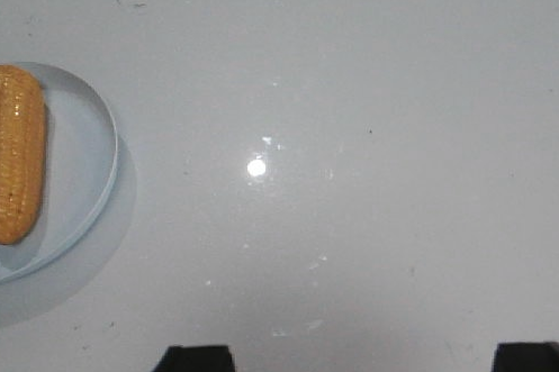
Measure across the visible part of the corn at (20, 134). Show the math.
Real size ≈ 12.6 cm
Edges: (20, 69), (20, 239)
Apparent size = 239 - 69 = 170 px
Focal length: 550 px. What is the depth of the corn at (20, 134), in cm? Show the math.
Distance from the camera = focal length · real size / apparent size = 550 · 12.6 / 170 = 40.8 cm
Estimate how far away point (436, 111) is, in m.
0.427
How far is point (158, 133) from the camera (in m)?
0.423
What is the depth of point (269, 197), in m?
0.399
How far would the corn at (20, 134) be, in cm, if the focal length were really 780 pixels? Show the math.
Distance from the camera = focal length · real size / apparent size = 780 · 12.6 / 170 = 57.8 cm
